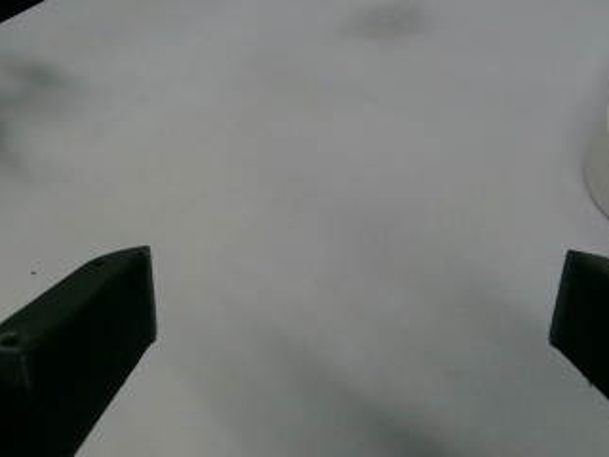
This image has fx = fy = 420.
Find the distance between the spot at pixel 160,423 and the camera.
about 0.162m
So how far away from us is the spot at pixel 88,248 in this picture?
about 0.227m
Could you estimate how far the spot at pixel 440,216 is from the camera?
about 0.191m
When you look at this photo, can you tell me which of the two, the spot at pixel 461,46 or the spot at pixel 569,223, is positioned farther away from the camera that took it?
the spot at pixel 461,46
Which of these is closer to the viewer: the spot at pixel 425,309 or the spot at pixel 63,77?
the spot at pixel 425,309
